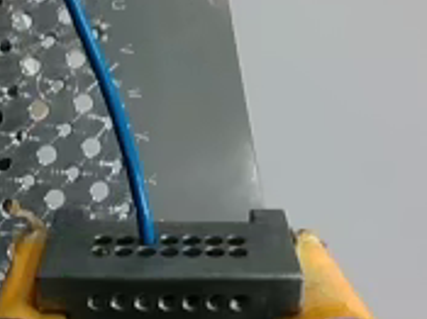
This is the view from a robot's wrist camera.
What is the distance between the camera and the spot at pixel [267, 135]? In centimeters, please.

34.8 cm.

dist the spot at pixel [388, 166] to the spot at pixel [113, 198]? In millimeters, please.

135 mm.

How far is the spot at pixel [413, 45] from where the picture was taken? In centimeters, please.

36.1 cm.

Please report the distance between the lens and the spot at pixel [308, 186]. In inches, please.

13.9 in.

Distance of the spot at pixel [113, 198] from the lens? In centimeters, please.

32.2 cm.

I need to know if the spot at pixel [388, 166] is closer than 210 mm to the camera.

No.

